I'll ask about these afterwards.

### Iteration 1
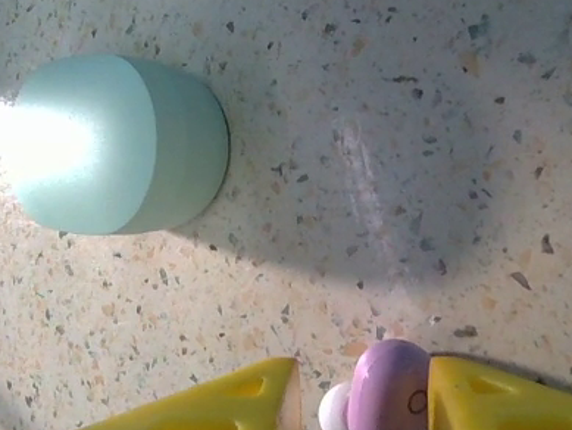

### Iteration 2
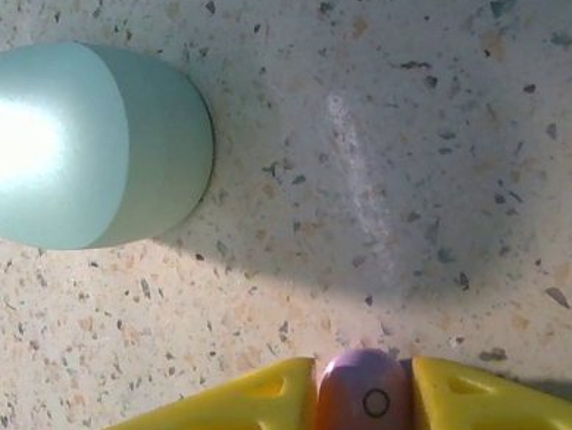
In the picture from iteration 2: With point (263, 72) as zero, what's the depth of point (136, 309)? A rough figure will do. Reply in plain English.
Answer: How much farther point (136, 309) is than point (263, 72) from the camera: 3cm.

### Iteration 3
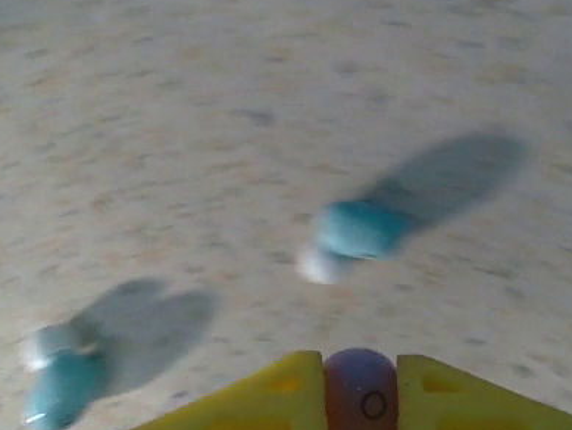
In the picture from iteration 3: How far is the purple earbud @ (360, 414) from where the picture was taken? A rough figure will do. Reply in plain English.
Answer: The camera sees the purple earbud @ (360, 414) at a depth of 9cm.
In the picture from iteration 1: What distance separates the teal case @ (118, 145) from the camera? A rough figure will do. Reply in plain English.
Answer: The teal case @ (118, 145) is at a depth of 12cm.

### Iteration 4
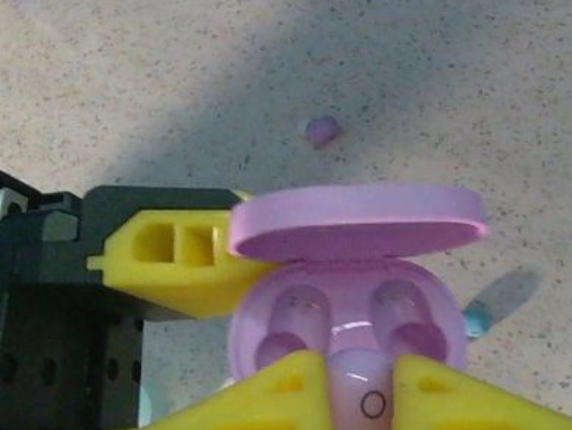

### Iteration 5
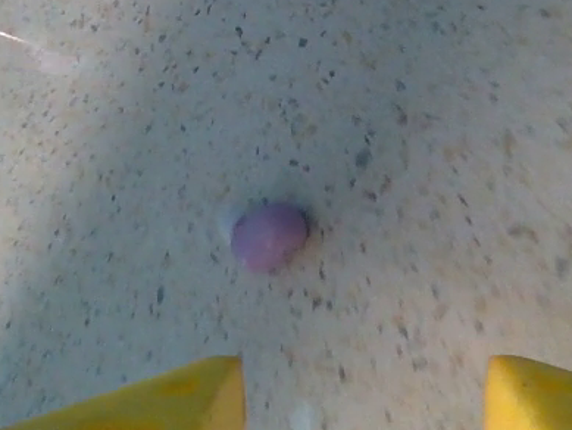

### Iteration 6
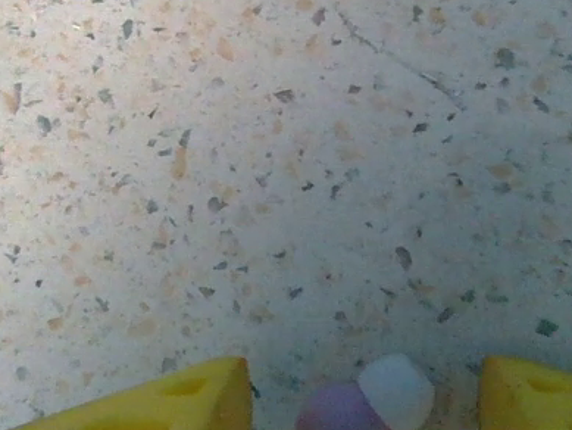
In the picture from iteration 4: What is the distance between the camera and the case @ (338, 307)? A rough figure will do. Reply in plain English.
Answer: Seen from the camera, the case @ (338, 307) lies at a depth of 14cm.
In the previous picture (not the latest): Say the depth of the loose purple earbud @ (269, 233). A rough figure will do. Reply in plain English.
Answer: In camera coordinates, the loose purple earbud @ (269, 233) has a depth of 15cm.
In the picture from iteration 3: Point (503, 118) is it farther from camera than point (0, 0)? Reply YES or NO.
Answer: NO
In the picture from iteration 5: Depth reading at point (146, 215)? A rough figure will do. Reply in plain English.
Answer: The image puts point (146, 215) at a depth of 20cm.
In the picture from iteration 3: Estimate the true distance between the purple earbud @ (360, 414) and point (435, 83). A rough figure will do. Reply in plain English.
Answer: Measured point to point, the purple earbud @ (360, 414) and point (435, 83) are 9cm apart.
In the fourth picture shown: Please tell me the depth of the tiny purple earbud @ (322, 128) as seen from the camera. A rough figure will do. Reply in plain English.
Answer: The image puts the tiny purple earbud @ (322, 128) at a depth of 37cm.
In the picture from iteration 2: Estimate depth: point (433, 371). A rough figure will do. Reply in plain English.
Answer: The distance from the camera to point (433, 371) is 8cm.
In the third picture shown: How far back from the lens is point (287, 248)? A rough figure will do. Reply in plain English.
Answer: Point (287, 248) sits 16cm from the camera.
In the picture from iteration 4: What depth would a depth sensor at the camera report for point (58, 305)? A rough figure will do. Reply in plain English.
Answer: The distance from the camera to point (58, 305) comes out to 17cm.
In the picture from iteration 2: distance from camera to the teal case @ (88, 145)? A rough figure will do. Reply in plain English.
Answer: Relative to the camera, the teal case @ (88, 145) sits at a depth of 11cm.
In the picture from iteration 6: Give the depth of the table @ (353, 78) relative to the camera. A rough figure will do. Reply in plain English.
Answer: Measured from the camera, the table @ (353, 78) is 10cm away.
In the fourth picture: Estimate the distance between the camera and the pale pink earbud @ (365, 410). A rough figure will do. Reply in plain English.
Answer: Relative to the camera, the pale pink earbud @ (365, 410) sits at a depth of 9cm.
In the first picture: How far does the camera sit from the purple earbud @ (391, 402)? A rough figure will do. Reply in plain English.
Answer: The purple earbud @ (391, 402) sits 9cm from the camera.
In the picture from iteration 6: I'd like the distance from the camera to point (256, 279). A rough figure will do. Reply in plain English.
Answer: The estimated depth of point (256, 279) from the camera is 11cm.
